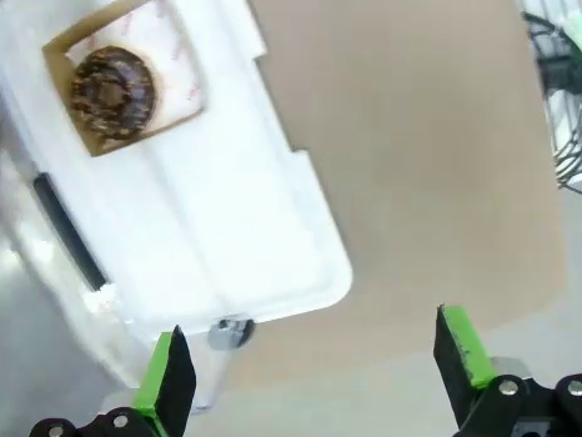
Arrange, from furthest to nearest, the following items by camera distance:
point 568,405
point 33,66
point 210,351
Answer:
point 210,351
point 33,66
point 568,405

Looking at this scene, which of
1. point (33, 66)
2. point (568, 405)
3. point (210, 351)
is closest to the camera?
point (568, 405)

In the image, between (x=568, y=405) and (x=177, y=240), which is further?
(x=177, y=240)

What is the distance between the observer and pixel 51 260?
1.503 feet

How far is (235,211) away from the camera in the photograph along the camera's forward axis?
17.37 inches

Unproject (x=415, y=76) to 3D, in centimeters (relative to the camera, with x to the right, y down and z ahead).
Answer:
(11.8, -13.2, 40.2)

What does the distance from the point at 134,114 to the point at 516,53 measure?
0.38 metres

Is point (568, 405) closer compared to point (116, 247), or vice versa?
point (568, 405)

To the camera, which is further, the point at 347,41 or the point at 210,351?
the point at 210,351

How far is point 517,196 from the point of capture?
0.45 m

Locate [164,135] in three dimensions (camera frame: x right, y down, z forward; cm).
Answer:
(-11.8, -7.7, 40.7)

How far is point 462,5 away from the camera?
37.4 centimetres

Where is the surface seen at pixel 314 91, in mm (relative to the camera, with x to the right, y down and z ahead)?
(22, -116, 405)

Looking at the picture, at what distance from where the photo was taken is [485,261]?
48.4cm

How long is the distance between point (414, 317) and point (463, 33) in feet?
1.04

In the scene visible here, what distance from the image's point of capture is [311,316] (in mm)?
501

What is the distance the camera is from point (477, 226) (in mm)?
466

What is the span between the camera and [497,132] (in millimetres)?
425

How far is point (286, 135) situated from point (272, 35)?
3.70 inches

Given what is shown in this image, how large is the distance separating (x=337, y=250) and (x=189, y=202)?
0.517 ft

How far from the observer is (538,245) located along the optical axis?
47.6 cm

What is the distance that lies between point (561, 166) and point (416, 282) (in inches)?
11.08

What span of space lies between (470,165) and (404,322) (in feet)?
0.65
